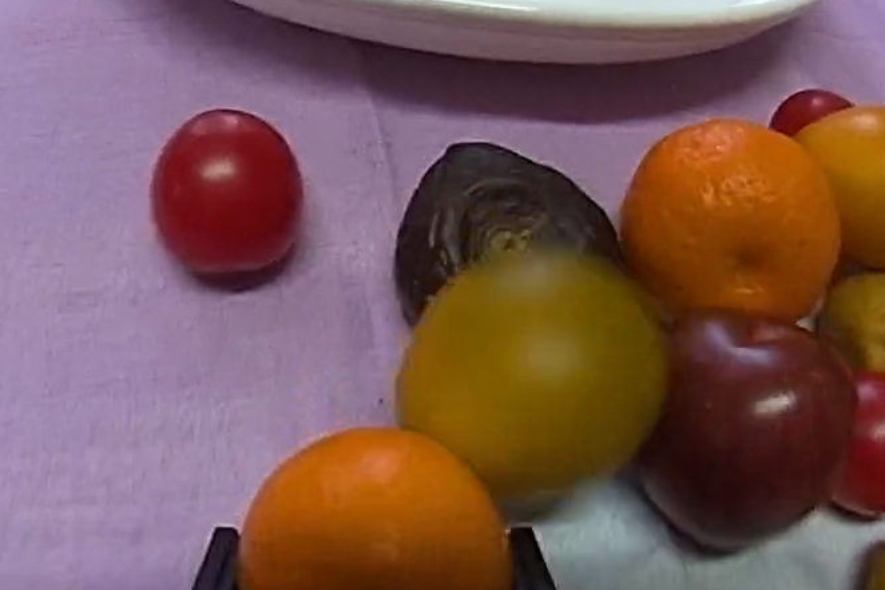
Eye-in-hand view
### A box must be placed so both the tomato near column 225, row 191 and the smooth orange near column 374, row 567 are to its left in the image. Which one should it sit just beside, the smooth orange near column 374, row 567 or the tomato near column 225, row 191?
the smooth orange

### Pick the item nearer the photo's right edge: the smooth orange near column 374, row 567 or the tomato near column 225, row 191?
the smooth orange

